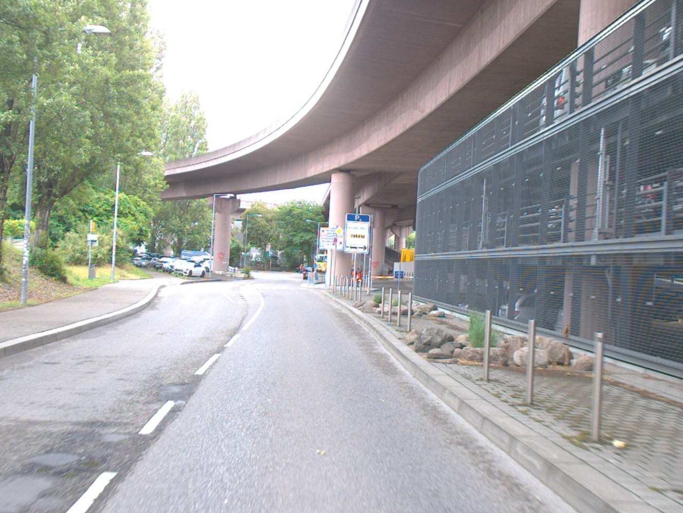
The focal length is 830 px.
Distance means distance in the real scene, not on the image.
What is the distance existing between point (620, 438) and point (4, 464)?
5.12 meters

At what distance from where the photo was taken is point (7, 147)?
29538 mm

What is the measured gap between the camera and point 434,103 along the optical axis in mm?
38510

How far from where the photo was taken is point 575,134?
18.0 meters

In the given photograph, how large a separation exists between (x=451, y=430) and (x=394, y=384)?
129 inches

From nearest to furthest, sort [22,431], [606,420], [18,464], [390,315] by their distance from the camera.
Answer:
[18,464], [22,431], [606,420], [390,315]

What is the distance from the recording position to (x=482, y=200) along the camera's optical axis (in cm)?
2614

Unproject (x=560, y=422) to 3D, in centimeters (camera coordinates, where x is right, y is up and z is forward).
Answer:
(210, -151, 803)

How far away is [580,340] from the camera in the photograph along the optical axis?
1667 cm

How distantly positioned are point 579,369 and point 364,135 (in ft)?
147

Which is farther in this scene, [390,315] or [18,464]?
[390,315]

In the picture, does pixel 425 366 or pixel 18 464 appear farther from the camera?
pixel 425 366

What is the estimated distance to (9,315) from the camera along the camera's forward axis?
20.9 meters

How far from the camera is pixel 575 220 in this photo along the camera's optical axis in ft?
56.6

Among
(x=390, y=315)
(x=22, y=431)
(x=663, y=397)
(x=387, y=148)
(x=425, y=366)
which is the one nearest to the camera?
(x=22, y=431)

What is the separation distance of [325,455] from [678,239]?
7879 millimetres

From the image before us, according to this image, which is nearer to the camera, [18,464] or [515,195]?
[18,464]

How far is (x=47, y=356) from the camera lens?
13832 mm

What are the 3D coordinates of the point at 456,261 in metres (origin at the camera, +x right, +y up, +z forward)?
(4.06, -0.15, 29.57)

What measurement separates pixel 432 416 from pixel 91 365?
6.15 meters

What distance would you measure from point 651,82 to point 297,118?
1920 inches

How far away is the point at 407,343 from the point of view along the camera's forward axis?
16.3 m

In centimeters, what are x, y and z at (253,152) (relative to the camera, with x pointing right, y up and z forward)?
(-848, 946, 7952)
